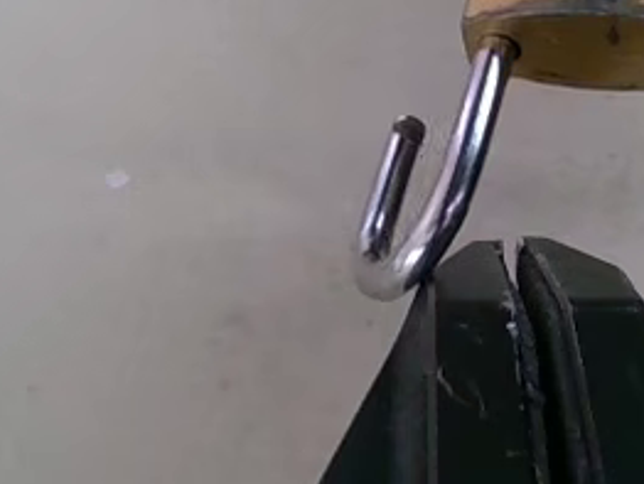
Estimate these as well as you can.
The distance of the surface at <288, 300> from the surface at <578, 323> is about 13 cm.
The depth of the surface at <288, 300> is 20 cm.
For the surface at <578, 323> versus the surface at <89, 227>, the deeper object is the surface at <89, 227>.
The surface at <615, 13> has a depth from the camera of 8 cm.
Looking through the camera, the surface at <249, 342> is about 20 cm away.
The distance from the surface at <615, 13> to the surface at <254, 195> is 14 cm.
